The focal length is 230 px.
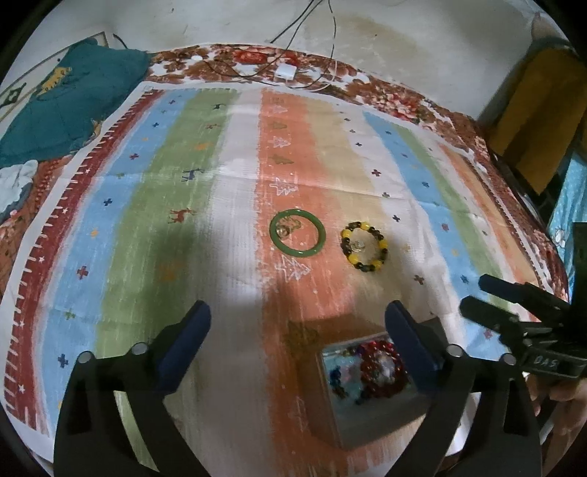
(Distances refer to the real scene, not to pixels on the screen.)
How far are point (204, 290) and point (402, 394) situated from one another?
253 mm

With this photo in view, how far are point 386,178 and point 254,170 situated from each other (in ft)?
0.87

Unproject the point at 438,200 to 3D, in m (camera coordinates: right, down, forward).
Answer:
(0.327, -0.099, 0.444)

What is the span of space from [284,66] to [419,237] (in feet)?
2.55

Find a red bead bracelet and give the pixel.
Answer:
(382,367)

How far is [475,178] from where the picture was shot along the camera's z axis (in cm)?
65.9

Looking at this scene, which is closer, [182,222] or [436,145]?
[182,222]

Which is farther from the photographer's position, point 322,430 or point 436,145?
point 436,145

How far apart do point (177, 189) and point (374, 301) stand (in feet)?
1.01

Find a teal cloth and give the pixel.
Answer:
(70,103)

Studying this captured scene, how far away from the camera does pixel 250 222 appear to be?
11.27 inches

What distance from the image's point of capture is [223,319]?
20.9 cm

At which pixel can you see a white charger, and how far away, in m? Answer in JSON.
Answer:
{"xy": [286, 71], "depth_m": 0.650}

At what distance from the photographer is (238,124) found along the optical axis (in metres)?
0.41

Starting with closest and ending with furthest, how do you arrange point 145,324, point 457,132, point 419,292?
point 145,324
point 419,292
point 457,132

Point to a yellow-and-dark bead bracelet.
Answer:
(363,247)

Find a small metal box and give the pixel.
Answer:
[382, 426]

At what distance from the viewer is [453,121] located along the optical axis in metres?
0.81

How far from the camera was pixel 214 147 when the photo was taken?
1.160 feet

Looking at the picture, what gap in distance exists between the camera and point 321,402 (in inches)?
5.61

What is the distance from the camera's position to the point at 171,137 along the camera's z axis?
0.35m

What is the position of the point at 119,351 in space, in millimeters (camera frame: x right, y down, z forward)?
(-179, 109, 153)

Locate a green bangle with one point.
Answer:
[297,234]
